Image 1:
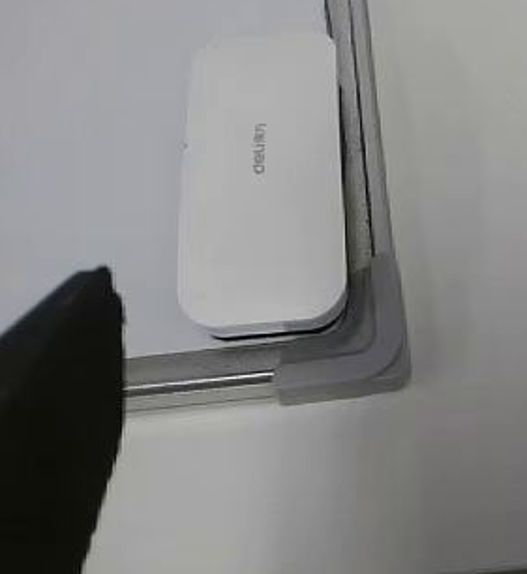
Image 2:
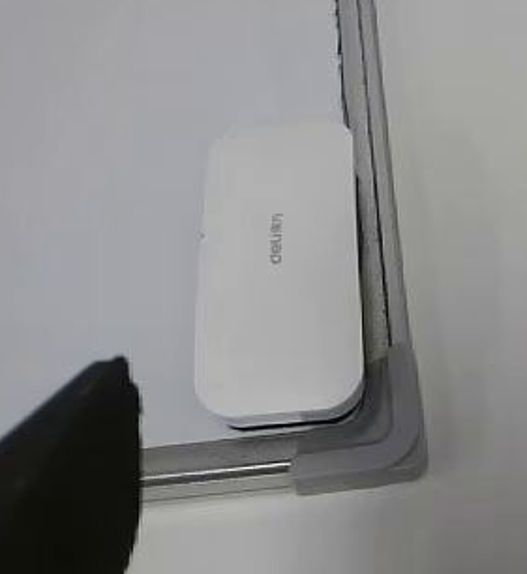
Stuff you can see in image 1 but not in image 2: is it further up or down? Down
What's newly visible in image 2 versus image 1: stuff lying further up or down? Up
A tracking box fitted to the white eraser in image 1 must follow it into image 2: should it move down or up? Down
